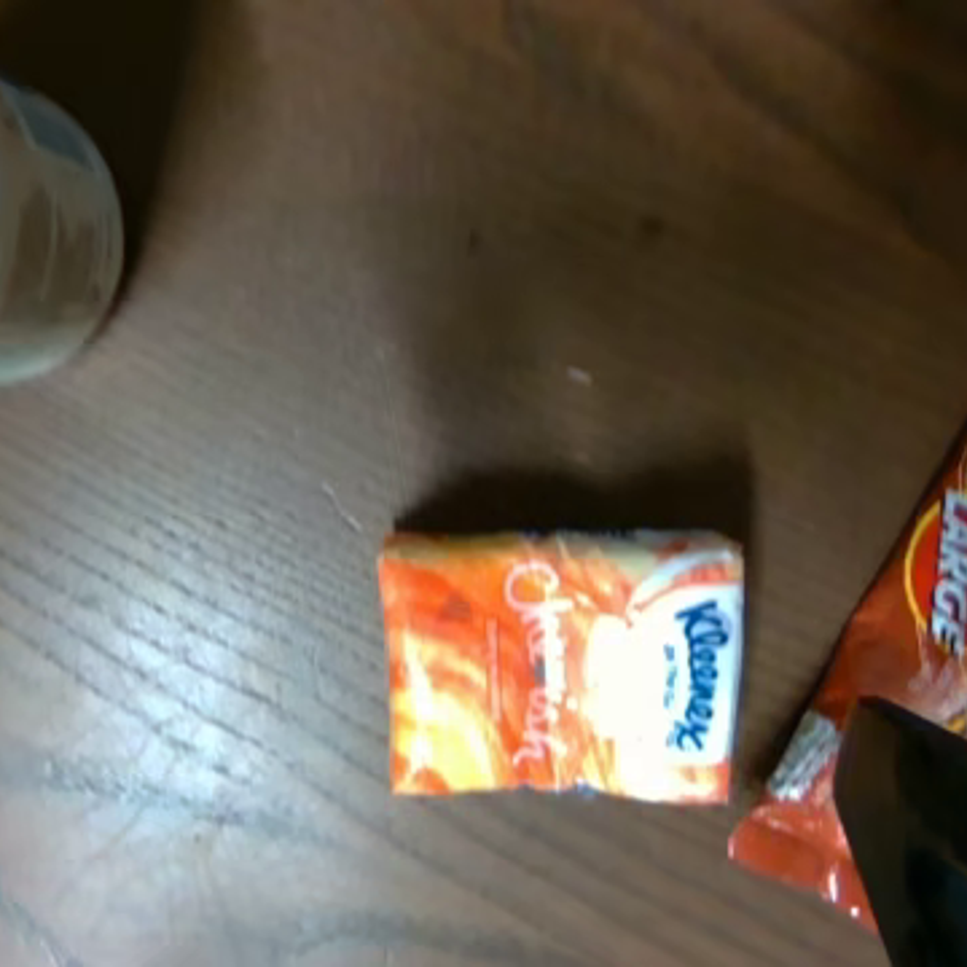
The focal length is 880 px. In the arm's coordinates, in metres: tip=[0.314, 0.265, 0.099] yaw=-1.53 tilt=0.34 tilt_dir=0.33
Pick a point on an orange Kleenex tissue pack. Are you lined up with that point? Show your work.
Orange Kleenex tissue pack: pixel (565, 632)
Spot straight below the gripper: (417, 615)
Offset right in the image ~ 0.029 m
Offset up in the image ~ -0.003 m
Image right, in the arm's axes = (cos(yaw), sin(yaw)) = (cos(-1.53), sin(-1.53)) = (0.041, -0.999)
Image up, in the arm's axes = (-sin(yaw), cos(yaw)) = (0.999, 0.041)
Move = offset right * image right + offset up * image up = 0.029 * (0.041, -0.999) + (-0.003) * (0.999, 0.041) = (-0.002, -0.029) m
New position = tip + move = (0.314, 0.265) + (-0.002, -0.029) = (0.312, 0.236) m
Distance to move = sqrt((-0.002)**2 + (-0.029)**2) = 0.029 m
Lined up (within 0.02 m)? 0.029 >= 0.02, so no
